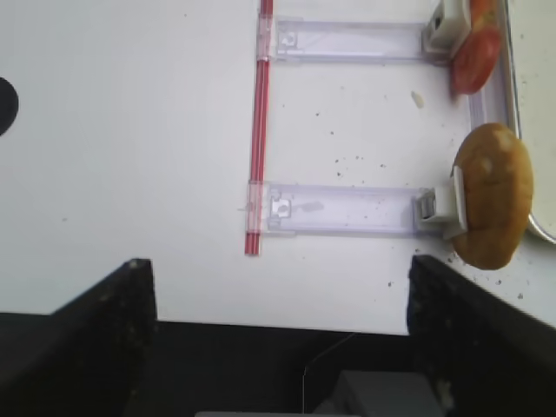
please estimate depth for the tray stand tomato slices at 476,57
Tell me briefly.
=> I'd say 29.1 centimeters.
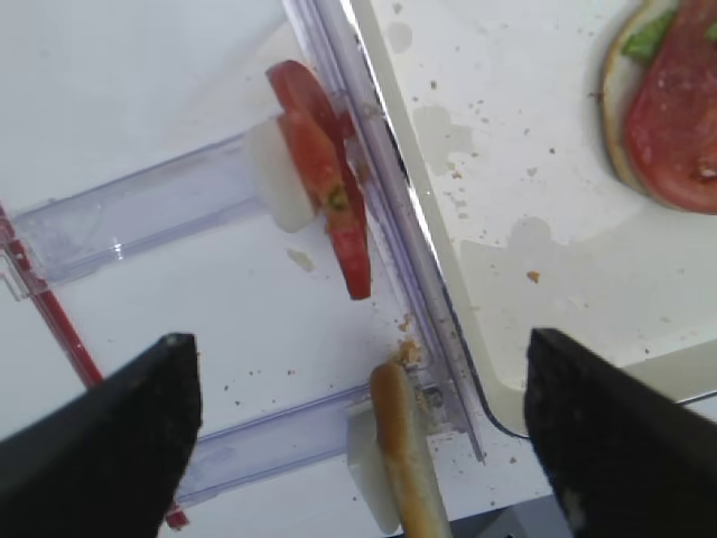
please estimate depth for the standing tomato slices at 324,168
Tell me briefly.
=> I'd say 18.9 centimeters.
